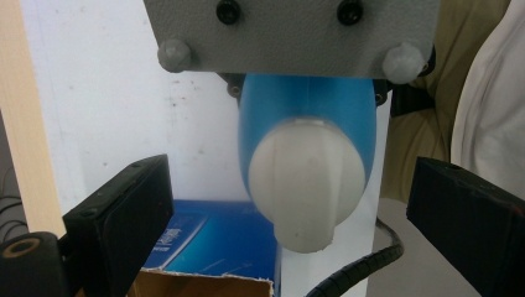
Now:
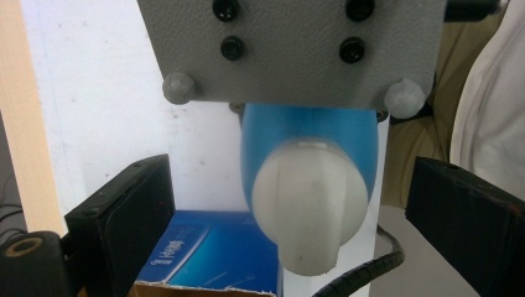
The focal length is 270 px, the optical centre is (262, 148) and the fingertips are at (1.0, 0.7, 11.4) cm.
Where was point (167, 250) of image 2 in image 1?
[165, 238]
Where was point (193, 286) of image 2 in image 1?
[190, 272]
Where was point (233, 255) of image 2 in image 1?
[231, 243]
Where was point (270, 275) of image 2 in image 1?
[268, 262]
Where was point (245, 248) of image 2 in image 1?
[243, 236]
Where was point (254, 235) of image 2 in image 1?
[252, 226]
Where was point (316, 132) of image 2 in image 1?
[313, 110]
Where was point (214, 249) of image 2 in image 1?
[212, 237]
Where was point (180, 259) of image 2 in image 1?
[177, 246]
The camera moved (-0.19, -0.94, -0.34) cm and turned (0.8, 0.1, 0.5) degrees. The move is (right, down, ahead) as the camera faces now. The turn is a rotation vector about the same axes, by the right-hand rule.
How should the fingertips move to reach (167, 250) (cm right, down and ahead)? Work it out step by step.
In image 1: (165, 238)
Lens distortion: small
Corrected for the turn = (165, 238) rotated by (-0.8, -0.1, -0.5) degrees = (165, 243)
Shift in y = 243 - 250 = -7 px, too small to triangulate
Depth: about 30.8 cm
Right of the camera = (x - centre x) * depth / focal length = (167 - 262) * 30.8 / 270 = -10.8 cm
Down from the camera = (y - centre y) * depth / focal length = (250 - 148) * 30.8 / 270 = 11.6 cm
Offset = (right, down, depth) - fingertips = (-10.8, 11.6, 30.8) - (1.0, 0.7, 11.4) = (-11.8, 10.9, 19.4) cm
Between the fingers? no
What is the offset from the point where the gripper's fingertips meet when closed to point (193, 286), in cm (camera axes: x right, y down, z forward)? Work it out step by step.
In image 1: (190, 272)
Lens distortion: small
Corrected for the turn = (190, 272) rotated by (-0.8, -0.1, -0.5) degrees = (190, 277)
Shift in y = 277 - 286 = -9 px, too small to triangulate
Depth: about 25.1 cm
Right of the camera = (x - centre x) * depth / focal length = (193 - 262) * 25.1 / 270 = -6.4 cm
Down from the camera = (y - centre y) * depth / focal length = (286 - 148) * 25.1 / 270 = 12.8 cm
Offset = (right, down, depth) - fingertips = (-6.4, 12.8, 25.1) - (1.0, 0.7, 11.4) = (-7.4, 12.1, 13.7) cm
Between the fingers? no
